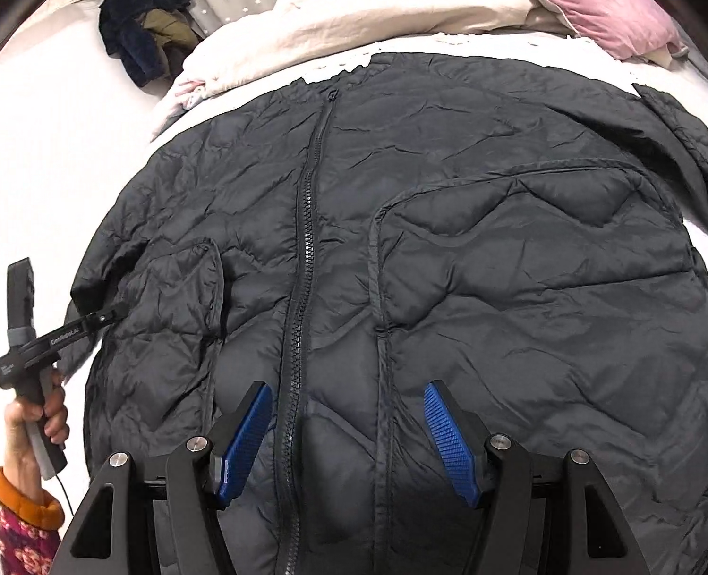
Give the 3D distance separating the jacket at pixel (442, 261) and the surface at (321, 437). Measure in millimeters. 113 millimeters.
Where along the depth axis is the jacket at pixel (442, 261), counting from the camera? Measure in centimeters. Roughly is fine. 15 centimeters.
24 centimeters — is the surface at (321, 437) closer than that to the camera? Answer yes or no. Yes.
